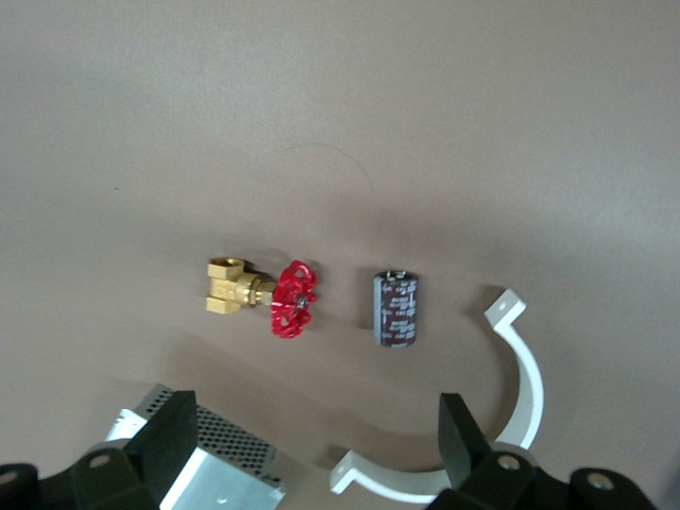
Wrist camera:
Up or down from the gripper's aim in the wrist cam: how far to the white curved clip at (400, 486)? Tell me briefly. Answer: Offset is 125 mm down.
Straight-line distance, gripper fingertips to the brass valve at (237, 289)? Tell me briefly. Answer: The brass valve at (237, 289) is 132 mm away.
how do i move the hand so it points straight at the capacitor at (395, 286), left/right and up/down
Tell me briefly. Answer: About 44 mm right and 36 mm up.
Does the end effector need a leftward or rightward shift to align with the white curved clip at (400, 486)? Tell me briefly. Answer: Right, that's it.
